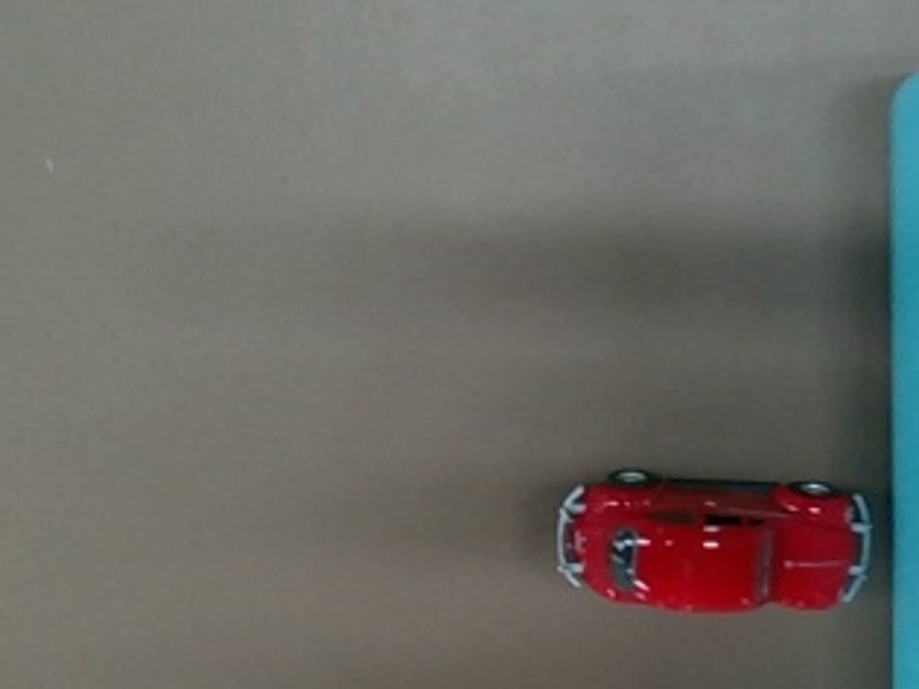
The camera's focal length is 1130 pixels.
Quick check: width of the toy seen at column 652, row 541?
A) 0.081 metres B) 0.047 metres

B

